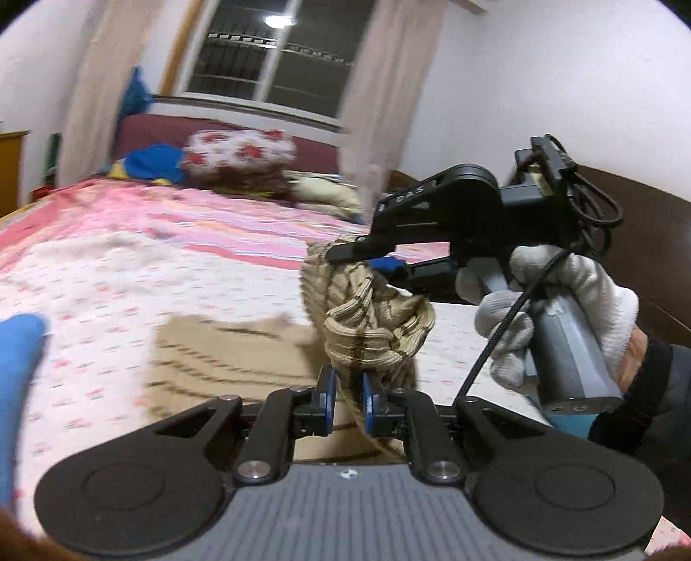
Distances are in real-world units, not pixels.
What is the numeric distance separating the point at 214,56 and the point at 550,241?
2613 millimetres

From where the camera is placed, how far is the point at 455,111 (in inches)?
80.65

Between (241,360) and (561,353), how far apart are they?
11.50 inches

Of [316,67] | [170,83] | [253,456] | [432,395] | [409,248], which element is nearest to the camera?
[253,456]

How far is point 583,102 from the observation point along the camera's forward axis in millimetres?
1082

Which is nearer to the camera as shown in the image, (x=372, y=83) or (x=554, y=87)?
(x=554, y=87)

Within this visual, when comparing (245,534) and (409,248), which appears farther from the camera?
(409,248)

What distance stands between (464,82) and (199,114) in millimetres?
1961

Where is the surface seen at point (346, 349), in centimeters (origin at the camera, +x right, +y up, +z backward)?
(-0.1, -2.4, -15.7)

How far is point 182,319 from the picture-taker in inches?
13.58

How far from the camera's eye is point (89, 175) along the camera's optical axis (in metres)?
1.414

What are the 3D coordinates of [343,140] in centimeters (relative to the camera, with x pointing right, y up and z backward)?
(-4.2, 109.0, -200.6)

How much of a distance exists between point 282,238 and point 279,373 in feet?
1.733

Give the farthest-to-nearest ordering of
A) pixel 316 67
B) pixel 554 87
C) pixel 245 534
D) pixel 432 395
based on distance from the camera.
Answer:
pixel 316 67
pixel 554 87
pixel 432 395
pixel 245 534

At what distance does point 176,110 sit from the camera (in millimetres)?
1694

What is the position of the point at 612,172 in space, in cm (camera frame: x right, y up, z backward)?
(116.2, 56.4, -98.4)

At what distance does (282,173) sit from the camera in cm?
165.3

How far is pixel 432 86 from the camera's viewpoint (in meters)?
2.036

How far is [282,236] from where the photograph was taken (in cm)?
80.4

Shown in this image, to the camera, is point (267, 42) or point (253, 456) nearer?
point (253, 456)

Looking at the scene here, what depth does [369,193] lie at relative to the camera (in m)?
2.123

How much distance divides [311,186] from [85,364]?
5.031 feet

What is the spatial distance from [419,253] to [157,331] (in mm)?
884
